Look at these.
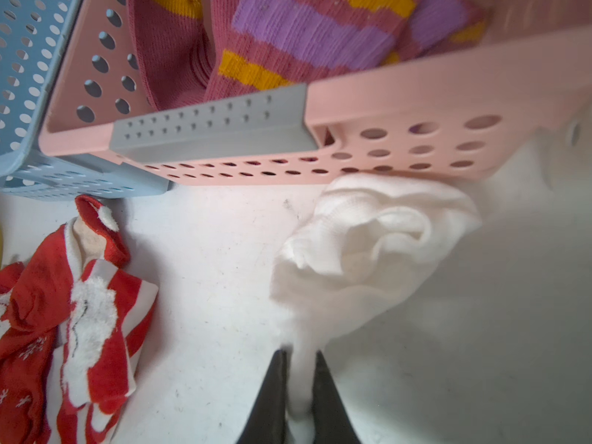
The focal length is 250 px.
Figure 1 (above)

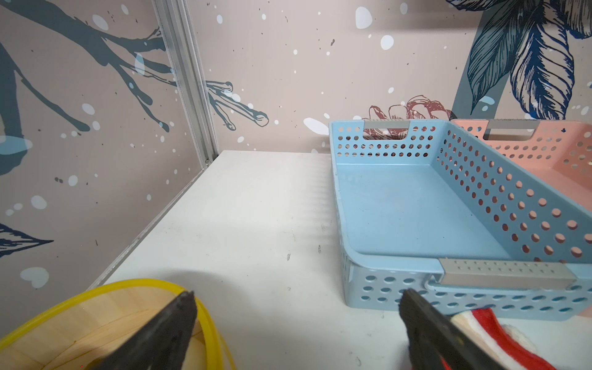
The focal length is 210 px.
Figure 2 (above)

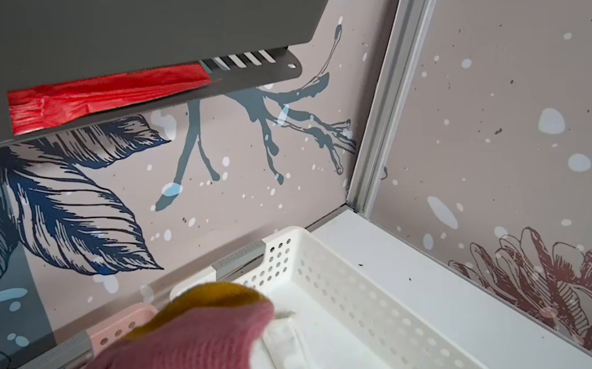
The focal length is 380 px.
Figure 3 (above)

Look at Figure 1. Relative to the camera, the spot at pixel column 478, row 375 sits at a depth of 102 millimeters.
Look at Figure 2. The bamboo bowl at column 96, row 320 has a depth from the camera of 160 millimeters.
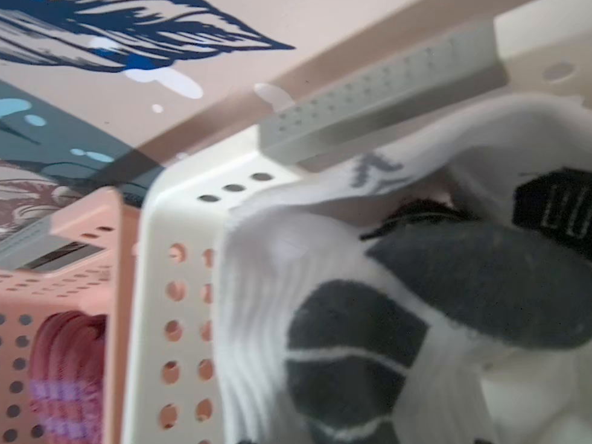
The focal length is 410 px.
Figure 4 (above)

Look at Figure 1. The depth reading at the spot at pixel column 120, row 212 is 220 millimeters.
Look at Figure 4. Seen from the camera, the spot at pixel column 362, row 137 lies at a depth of 129 millimeters.
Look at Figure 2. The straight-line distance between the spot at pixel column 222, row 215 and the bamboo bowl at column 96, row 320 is 170 millimeters.
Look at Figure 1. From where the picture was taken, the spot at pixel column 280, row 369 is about 80 millimeters away.
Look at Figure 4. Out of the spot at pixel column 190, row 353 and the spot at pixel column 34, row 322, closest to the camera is the spot at pixel column 190, row 353.
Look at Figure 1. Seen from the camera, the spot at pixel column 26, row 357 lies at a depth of 214 millimeters.
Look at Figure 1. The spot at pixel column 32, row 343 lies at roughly 228 millimeters from the camera.
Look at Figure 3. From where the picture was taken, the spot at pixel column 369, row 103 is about 753 millimeters away.
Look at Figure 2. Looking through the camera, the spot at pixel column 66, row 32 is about 245 millimeters away.
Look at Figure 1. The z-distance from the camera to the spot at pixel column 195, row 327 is 162 millimeters.
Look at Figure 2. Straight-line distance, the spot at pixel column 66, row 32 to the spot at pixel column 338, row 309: 424 millimeters.
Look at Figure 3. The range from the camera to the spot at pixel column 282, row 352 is 427 millimeters.
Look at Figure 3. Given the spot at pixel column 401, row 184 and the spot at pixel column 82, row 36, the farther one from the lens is the spot at pixel column 401, row 184.
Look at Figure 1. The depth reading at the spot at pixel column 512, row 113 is 63 millimeters.
